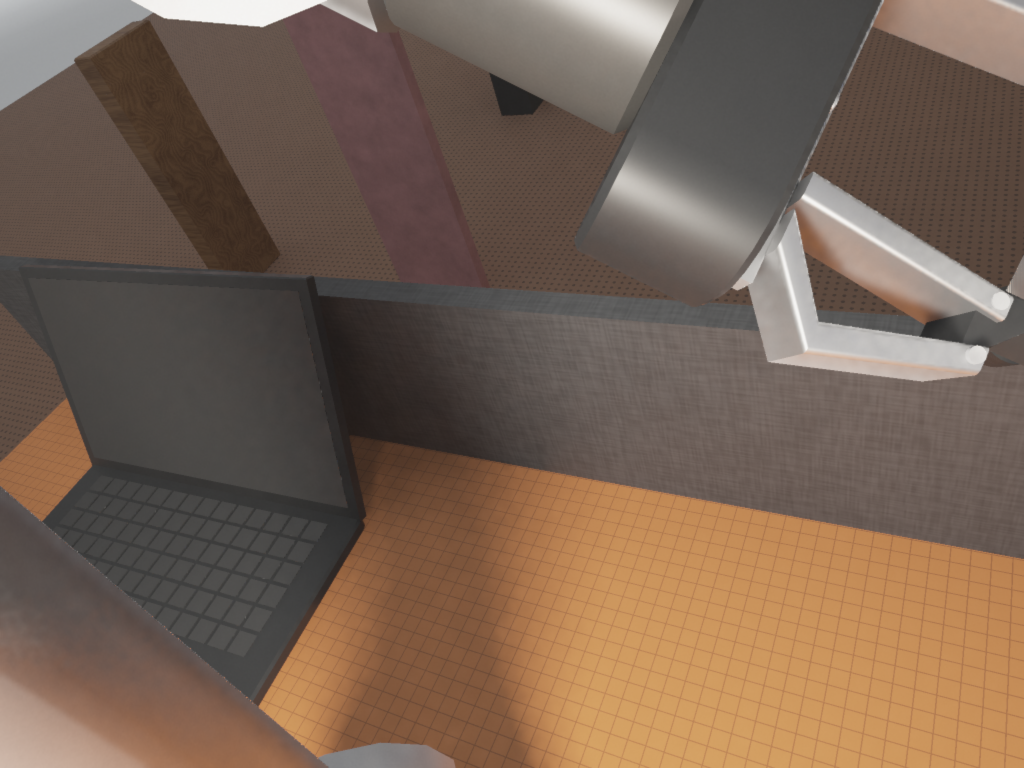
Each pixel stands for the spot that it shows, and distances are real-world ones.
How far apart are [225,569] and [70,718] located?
476 millimetres

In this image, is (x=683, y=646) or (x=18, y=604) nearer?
(x=18, y=604)

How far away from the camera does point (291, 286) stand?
0.53 m

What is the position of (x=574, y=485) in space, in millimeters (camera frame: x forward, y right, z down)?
(585, 46, 75)

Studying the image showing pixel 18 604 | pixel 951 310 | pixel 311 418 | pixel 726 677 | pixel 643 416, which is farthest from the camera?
pixel 311 418

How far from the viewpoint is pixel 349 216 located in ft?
8.54

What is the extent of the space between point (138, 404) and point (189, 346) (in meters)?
0.10

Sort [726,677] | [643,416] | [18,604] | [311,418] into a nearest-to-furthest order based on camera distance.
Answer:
[18,604]
[726,677]
[643,416]
[311,418]

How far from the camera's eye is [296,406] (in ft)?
1.90

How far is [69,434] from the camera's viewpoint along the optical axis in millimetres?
806

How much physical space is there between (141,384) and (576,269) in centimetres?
151.2

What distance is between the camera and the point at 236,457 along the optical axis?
2.088 ft

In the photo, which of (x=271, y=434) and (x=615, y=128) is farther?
(x=271, y=434)

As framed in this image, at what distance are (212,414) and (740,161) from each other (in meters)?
0.54

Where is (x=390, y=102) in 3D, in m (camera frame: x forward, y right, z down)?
(1.737, -0.266, -0.617)

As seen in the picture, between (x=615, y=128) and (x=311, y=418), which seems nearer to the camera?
(x=615, y=128)

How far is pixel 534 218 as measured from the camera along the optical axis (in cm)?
229.0

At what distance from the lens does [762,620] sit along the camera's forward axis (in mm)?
474

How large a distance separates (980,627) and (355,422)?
467 mm

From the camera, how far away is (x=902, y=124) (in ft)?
7.00

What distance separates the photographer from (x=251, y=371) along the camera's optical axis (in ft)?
1.92

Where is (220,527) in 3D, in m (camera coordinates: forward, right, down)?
(0.635, -0.233, 0.115)

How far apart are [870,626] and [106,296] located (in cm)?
59.1
